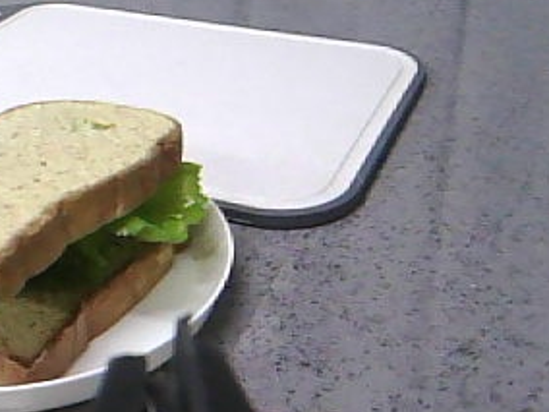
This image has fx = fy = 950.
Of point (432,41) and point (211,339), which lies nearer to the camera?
point (211,339)
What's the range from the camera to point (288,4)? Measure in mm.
756 mm
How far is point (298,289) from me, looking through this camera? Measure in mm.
423 mm
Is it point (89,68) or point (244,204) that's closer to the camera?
point (244,204)
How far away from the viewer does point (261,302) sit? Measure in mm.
411 mm
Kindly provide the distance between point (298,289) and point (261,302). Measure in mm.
20 mm
